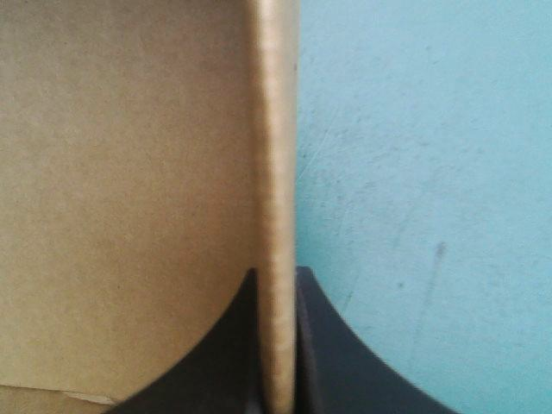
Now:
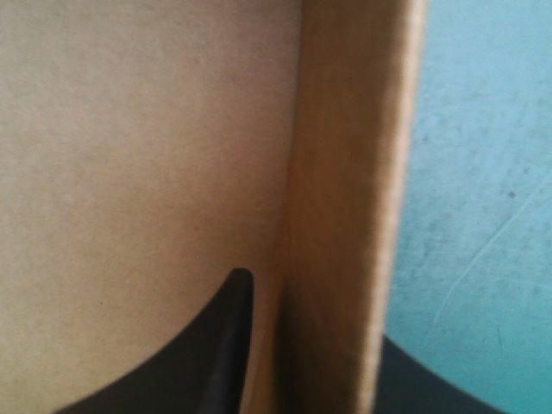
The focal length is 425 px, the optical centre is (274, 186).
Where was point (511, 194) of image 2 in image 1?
[304, 156]
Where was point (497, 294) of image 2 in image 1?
[304, 207]
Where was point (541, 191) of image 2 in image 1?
[317, 154]
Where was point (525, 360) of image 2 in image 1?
[325, 242]
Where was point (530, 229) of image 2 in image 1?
[315, 173]
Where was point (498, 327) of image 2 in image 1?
[308, 224]
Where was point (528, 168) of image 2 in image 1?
[309, 143]
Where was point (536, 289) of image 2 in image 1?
[323, 203]
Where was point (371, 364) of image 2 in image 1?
on the gripper
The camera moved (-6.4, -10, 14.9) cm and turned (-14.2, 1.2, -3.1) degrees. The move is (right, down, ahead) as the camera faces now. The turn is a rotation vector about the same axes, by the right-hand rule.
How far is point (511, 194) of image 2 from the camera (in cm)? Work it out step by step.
In image 1: (304, 156)
Lens distortion: small
Without the rotation = (304, 156) rotated by (14.2, -1.2, 3.1) degrees = (301, 48)
Shift in x = 301 − 511 = -210 px
Pixels from centre = 301 − 274 = 27 px
Depth = (focal length × move right − pixels from centre × move ahead) / shift = (425 × (-6.4) − 27 × 14.9) / (-210) = (-2720 − 402.3) / (-210) = -3122.3 / (-210) = 14.9 cm
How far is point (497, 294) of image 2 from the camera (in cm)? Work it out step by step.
In image 1: (304, 207)
Lens distortion: small
Without the rotation = (304, 207) rotated by (14.2, -1.2, 3.1) degrees = (297, 102)
Shift in x = 297 − 497 = -200 px
Pixels from centre = 297 − 274 = 23 px
Depth = (focal length × move right − pixels from centre × move ahead) / shift = (425 × (-6.4) − 23 × 14.9) / (-200) = (-2720 − 342.7) / (-200) = -3062.7 / (-200) = 15.3 cm
